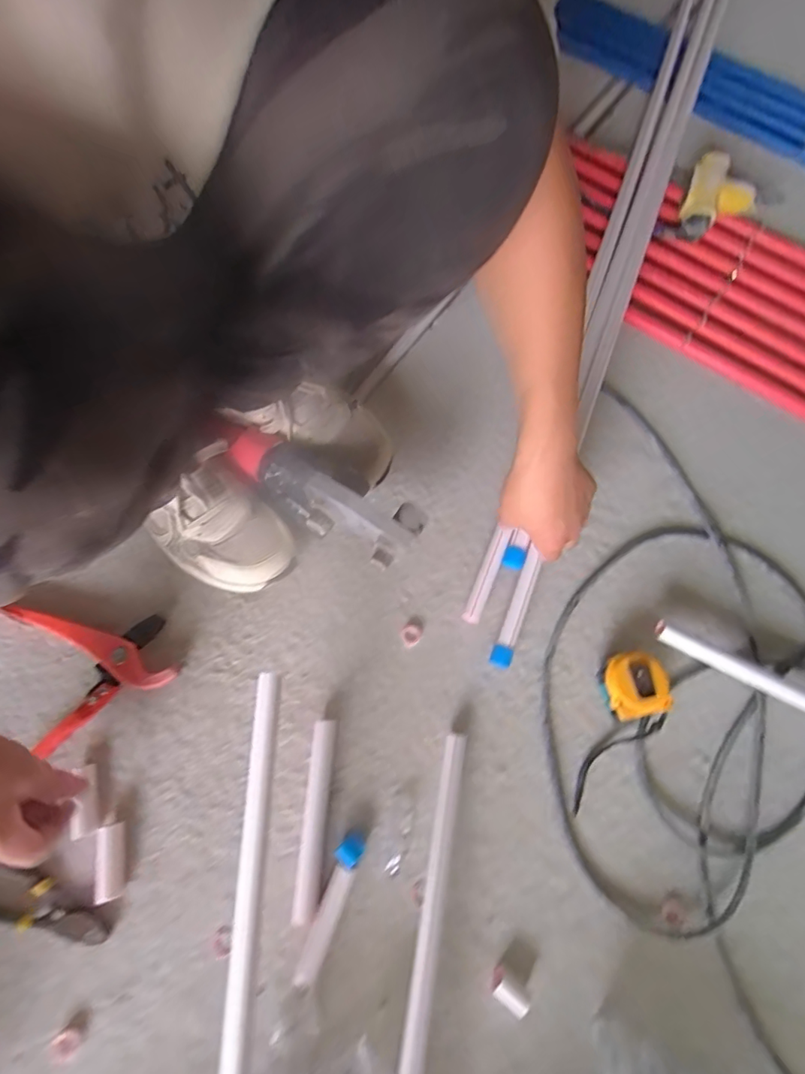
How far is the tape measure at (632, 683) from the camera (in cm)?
52.3
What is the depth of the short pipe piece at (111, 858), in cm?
46.3
